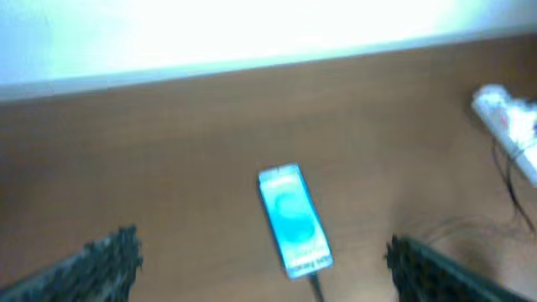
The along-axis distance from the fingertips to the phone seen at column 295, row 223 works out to 0.27 meters.
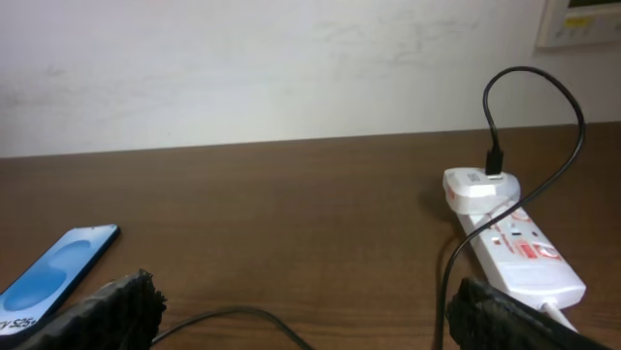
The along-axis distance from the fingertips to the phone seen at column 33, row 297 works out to 0.17 meters.
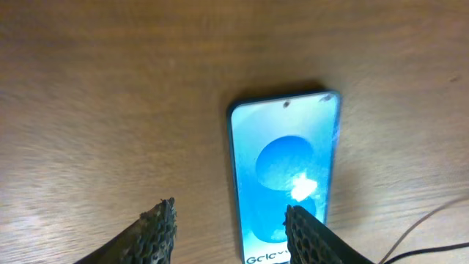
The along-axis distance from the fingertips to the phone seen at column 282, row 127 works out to 0.06 meters.
